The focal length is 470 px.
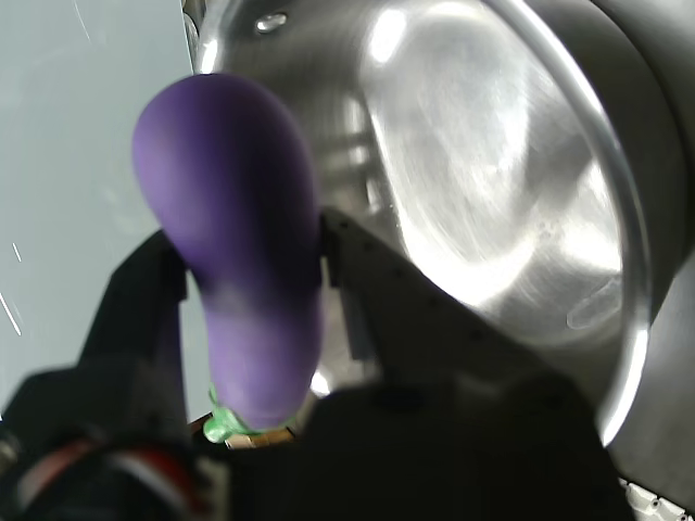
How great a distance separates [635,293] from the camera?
75mm

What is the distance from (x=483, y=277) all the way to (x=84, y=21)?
37.8 cm

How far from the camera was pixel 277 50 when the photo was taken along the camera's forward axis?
0.192 metres

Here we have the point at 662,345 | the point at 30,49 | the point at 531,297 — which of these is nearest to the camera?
the point at 662,345

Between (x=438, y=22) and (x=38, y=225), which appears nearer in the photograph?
(x=438, y=22)

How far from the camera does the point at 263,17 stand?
0.552ft

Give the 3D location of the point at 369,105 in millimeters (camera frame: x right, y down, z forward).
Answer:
(18, -85, 240)

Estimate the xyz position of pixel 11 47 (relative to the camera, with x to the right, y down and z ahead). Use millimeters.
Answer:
(-280, -187, 276)

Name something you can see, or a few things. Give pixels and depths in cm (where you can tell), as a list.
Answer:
- pan (509, 173): 20.2 cm
- brinjal (245, 249)

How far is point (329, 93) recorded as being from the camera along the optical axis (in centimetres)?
23.1

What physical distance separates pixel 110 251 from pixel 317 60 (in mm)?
292

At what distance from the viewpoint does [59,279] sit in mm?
376

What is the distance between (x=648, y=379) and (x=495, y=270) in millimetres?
102

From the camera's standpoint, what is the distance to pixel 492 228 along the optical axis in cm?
22.1

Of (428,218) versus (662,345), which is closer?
(662,345)

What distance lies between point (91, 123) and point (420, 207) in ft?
0.970

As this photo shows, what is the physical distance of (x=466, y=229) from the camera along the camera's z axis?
0.234m

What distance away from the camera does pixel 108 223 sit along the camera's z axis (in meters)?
0.390
